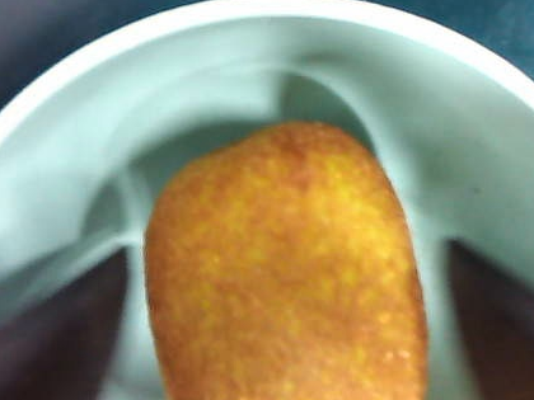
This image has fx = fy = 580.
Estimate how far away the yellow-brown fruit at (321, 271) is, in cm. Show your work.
Actual size ≈ 5.1 cm
Edges: (145, 271), (417, 271)
Apparent size = 417 − 145 = 272 px
Depth = focal length × actual size / apparent size = 580 × 5.1 / 272 = 10.9 cm
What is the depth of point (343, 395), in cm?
10.1
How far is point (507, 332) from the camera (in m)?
0.088
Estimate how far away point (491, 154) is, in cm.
11.5
